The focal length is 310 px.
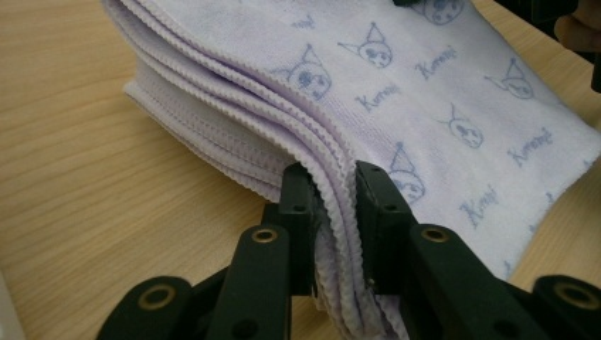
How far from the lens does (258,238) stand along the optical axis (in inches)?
2.77

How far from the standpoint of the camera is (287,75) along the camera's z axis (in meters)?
0.117

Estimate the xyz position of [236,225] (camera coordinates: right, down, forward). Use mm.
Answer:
(-29, 25, 139)

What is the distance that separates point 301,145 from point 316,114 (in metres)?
0.012

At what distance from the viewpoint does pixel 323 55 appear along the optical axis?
13.4 centimetres

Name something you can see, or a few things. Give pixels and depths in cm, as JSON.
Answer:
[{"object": "pale lilac towel", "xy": [452, 91], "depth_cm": 16.9}]

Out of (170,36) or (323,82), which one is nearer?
(170,36)

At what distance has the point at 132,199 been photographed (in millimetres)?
136

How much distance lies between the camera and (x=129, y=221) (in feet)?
0.429

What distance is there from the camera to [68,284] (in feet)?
0.375

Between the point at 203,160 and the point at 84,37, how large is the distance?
114 millimetres

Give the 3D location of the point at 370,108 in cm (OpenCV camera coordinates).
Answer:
(2.9, -2.6, 12.9)

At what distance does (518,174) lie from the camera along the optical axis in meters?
0.162

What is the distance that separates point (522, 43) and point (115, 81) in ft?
1.130

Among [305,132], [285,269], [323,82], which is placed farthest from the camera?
[323,82]

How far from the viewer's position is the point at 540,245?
0.167 meters

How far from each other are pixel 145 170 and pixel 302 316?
0.097m

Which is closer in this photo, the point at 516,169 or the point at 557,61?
the point at 516,169
